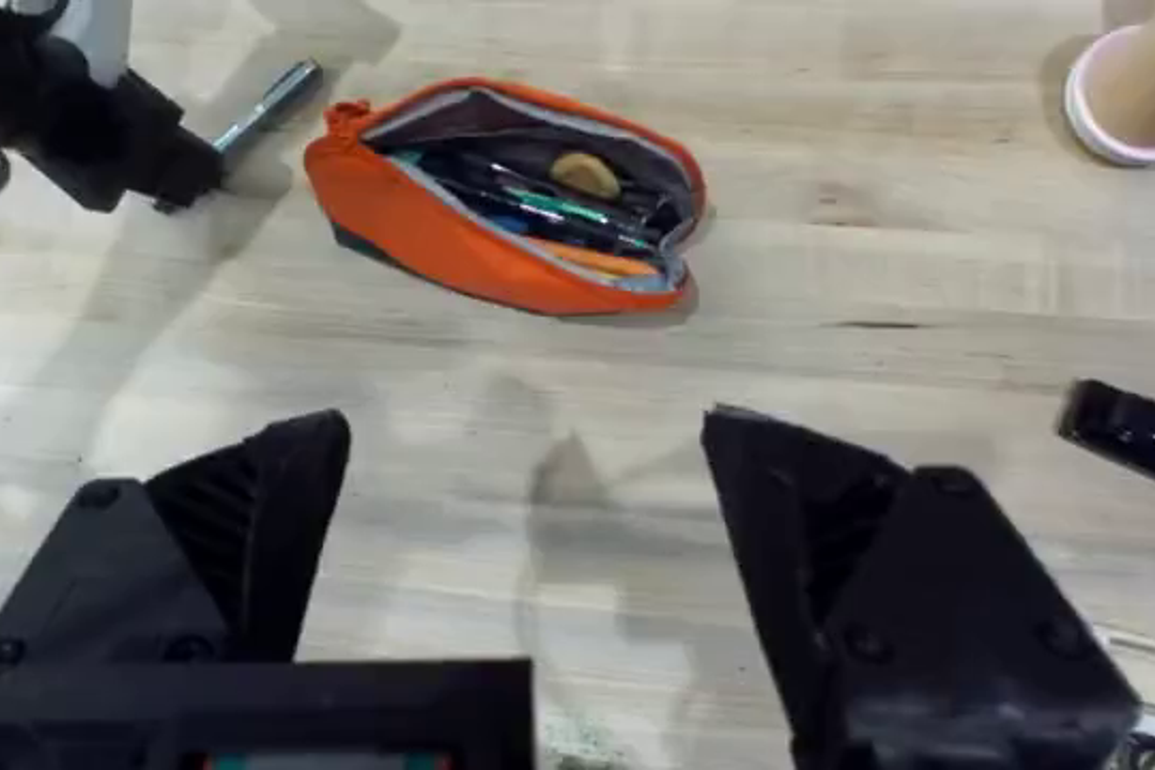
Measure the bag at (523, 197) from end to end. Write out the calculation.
Real size ~ 20.9 cm
Edge pixels: (316, 141), (683, 241)
Apparent size = sqrt((683 - 316)**2 + (241 - 141)**2) = 380 px
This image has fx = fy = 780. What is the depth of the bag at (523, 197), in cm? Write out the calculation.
Distance = focal length * real size / apparent size = 780 * 20.9 / 380 = 42.9 cm
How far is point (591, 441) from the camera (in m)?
0.464
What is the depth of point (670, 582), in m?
0.449
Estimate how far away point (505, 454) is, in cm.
46.9
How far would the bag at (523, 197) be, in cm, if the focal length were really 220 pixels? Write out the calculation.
Distance = focal length * real size / apparent size = 220 * 20.9 / 380 = 12.1 cm
